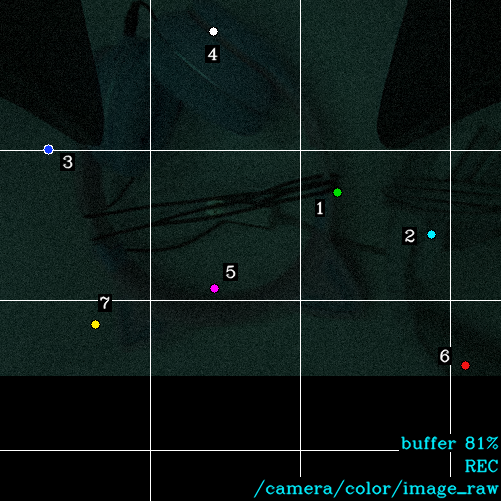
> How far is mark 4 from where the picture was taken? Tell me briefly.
Maybe 11 inches.
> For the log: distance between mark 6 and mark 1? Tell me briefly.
Roughly 5 inches.
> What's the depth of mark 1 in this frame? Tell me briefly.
Maybe 13 inches.
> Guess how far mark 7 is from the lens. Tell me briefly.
Its depth is about 16 inches.
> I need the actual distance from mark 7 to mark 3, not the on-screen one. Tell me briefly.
About 6 inches.
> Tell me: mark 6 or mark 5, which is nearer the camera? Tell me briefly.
Mark 6 is nearer.
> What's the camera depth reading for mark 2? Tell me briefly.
Close to 9 inches.
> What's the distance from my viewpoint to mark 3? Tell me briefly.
The camera is 16 inches from mark 3.
